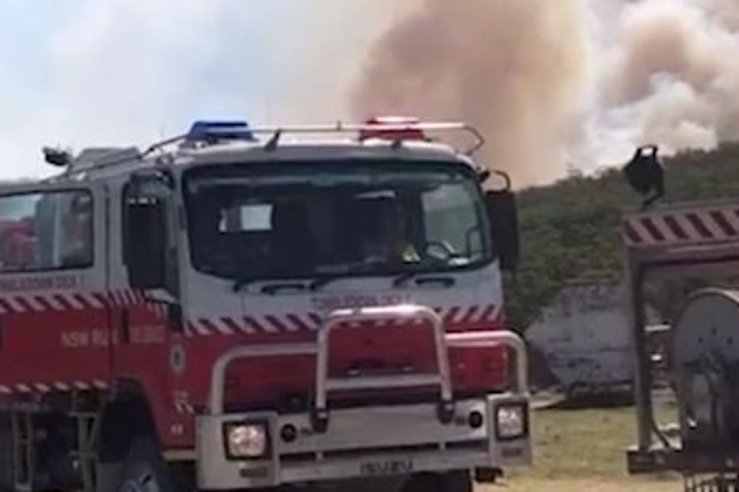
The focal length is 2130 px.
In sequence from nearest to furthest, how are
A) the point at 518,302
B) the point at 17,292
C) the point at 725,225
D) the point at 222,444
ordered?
the point at 725,225, the point at 222,444, the point at 17,292, the point at 518,302

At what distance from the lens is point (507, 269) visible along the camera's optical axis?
42.7 feet

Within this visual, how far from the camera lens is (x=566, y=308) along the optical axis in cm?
3259

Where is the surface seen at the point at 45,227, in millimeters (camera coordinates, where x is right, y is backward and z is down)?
(-2104, -14120, -123)

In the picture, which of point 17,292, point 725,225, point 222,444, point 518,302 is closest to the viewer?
point 725,225

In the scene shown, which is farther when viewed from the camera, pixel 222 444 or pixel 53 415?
pixel 53 415

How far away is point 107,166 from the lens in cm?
1361

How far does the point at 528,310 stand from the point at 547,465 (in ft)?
74.9

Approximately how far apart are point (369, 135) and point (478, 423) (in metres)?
1.88

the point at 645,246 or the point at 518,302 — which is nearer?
the point at 645,246

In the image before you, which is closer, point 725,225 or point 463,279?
point 725,225

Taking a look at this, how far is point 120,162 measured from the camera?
44.0 feet

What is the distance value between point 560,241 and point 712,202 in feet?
146

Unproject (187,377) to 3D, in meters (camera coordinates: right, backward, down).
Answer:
(-1.02, -12.14, 0.74)

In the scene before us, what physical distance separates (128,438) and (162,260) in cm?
184

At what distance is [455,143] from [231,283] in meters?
2.08

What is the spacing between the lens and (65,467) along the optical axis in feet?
47.7

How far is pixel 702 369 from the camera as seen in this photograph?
7.64 m

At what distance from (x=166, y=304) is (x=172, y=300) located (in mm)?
96

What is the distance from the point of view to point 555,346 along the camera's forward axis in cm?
3217

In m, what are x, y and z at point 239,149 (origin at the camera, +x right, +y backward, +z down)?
(-0.74, -12.28, -0.55)

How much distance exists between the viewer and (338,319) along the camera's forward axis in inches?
472

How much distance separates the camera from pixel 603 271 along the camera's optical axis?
45278mm
